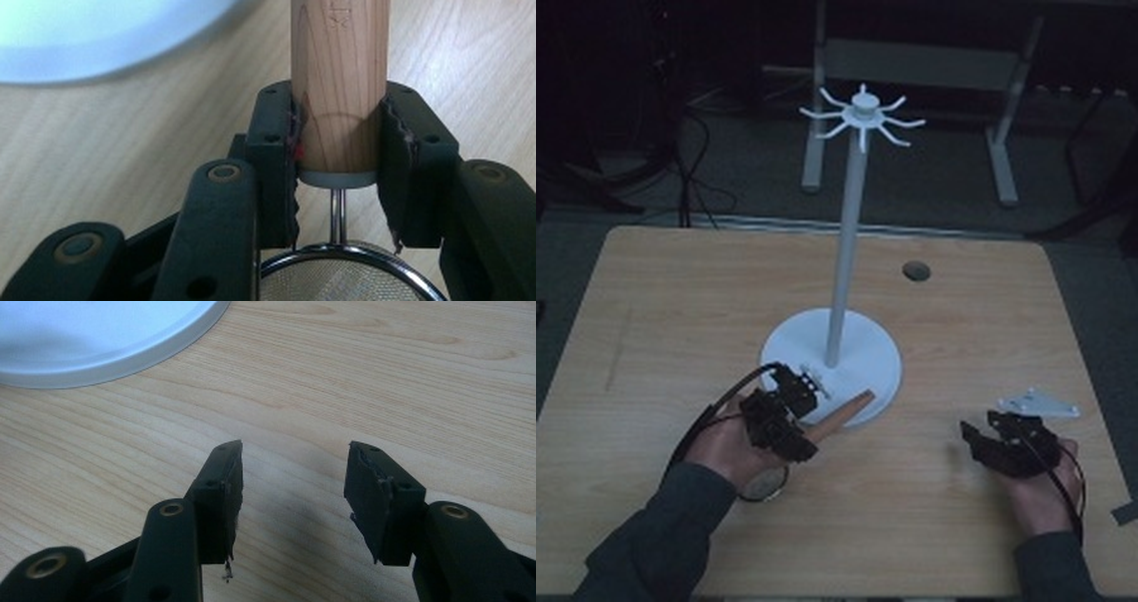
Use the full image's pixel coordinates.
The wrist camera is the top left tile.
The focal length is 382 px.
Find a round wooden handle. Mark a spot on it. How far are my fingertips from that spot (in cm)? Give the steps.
Where the fingertips would meet: at (331, 126), depth: about 11.4 cm
Round wooden handle: at (342, 4), depth: about 8.7 cm
Ahead = object depth - fingertip depth = 8.7 - 11.4 = -2.7 cm
Right of the fingertips: about 0.0 cm
Down from the fingertips: about -3.0 cm
Total distance = sqrt(ahead^2 + right^2 + down^2) = sqrt((-2.7)^2 + 0.0^2 + (-3.0)^2) = 4.0 cm
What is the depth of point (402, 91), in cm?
10.0
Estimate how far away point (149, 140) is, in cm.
14.9
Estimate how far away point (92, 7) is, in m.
0.139
